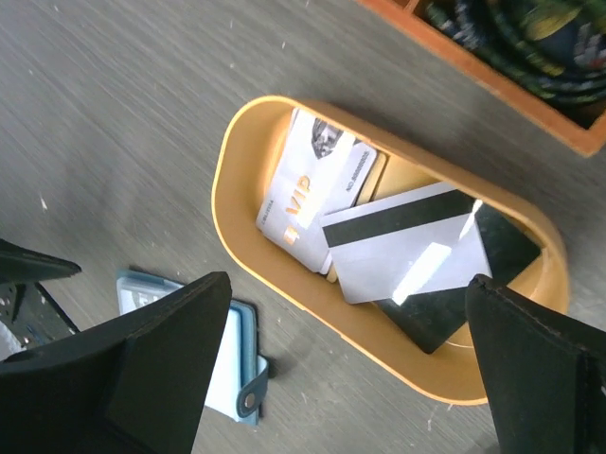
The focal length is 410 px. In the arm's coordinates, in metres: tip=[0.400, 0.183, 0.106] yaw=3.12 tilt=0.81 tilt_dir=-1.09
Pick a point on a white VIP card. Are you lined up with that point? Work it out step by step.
White VIP card: at (326, 160)
Spot straight below the gripper: (409, 243)
Error right in the image ≈ -0.050 m
Error up in the image ≈ 0.042 m
Image right, in the arm's axes = (cos(yaw), sin(yaw)) = (cos(3.12), sin(3.12)) = (-1.000, 0.022)
Image up, in the arm's axes = (-sin(yaw), cos(yaw)) = (-0.022, -1.000)
Move = error right × image right + error up × image up = -0.050 × (-1.000, 0.022) + 0.042 × (-0.022, -1.000) = (0.049, -0.043) m
New position = tip + move = (0.400, 0.183) + (0.049, -0.043) = (0.449, 0.140) m
Distance to move = √(0.049² + (-0.043)²) = 0.065 m
Lined up (within 0.02 m)? 0.065 ≥ 0.02, so no
